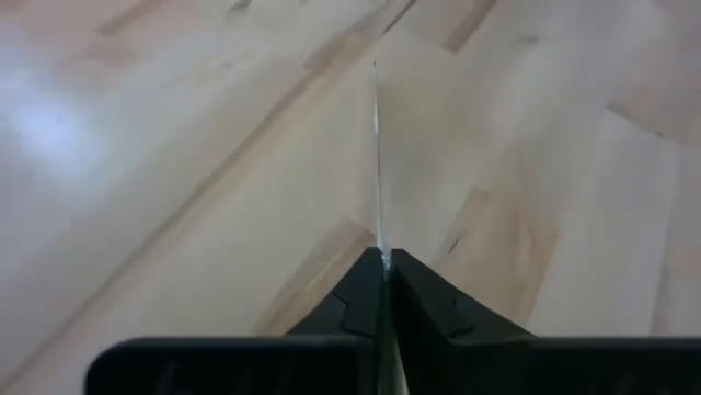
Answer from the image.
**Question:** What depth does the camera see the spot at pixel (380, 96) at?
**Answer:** ~188 millimeters

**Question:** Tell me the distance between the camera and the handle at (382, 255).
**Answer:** ~101 millimeters

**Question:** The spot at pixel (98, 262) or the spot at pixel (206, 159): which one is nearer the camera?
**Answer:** the spot at pixel (98, 262)

